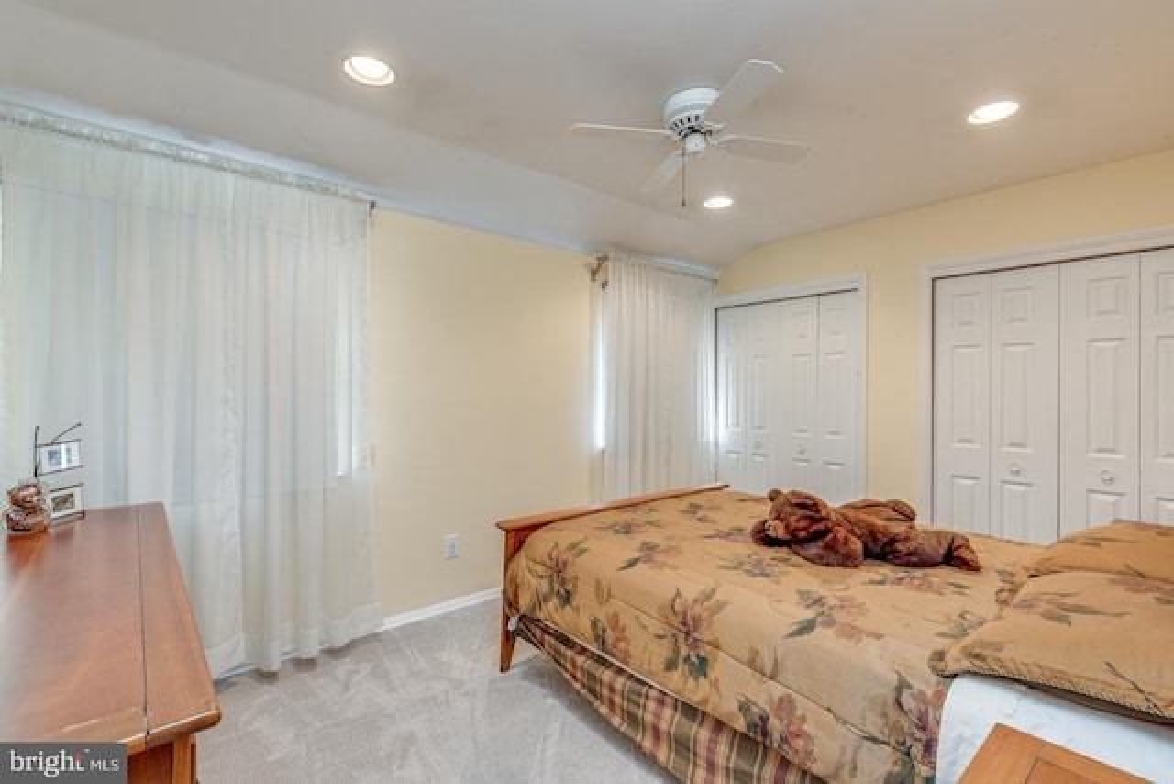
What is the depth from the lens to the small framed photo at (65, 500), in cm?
161.3
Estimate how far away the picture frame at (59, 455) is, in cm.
164.3
